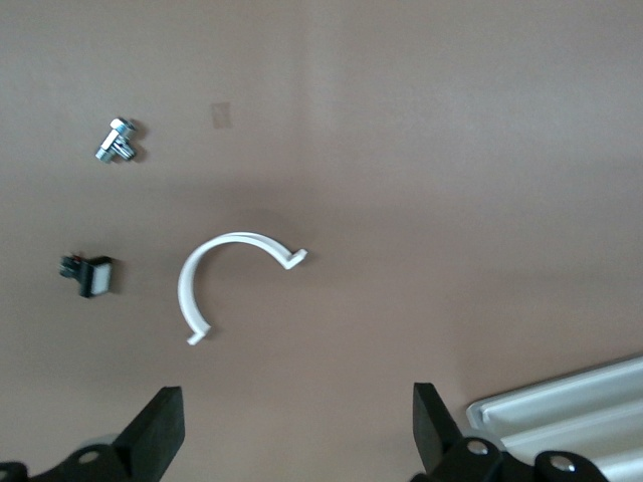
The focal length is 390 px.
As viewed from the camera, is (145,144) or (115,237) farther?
(115,237)

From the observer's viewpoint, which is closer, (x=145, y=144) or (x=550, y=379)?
(x=145, y=144)

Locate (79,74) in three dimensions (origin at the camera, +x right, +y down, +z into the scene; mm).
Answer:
(-291, -203, 459)

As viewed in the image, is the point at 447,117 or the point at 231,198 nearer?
the point at 447,117

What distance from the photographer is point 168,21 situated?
438mm

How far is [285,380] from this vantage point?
1.778ft

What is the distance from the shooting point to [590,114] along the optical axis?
433 millimetres

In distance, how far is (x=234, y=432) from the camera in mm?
569

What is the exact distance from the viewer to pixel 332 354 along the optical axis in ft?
1.73

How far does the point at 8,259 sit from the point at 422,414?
1.996 ft

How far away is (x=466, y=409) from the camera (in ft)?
1.75

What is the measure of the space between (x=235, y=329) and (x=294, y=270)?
0.12 m

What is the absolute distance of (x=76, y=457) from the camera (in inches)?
4.07

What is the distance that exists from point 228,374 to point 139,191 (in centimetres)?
27.4

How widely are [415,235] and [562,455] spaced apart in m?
0.39

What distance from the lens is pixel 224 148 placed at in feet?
1.54

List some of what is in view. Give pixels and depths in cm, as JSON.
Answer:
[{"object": "white clip", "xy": [201, 255], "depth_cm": 49.8}]

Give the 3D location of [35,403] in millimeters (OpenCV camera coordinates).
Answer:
(-434, 237, 579)
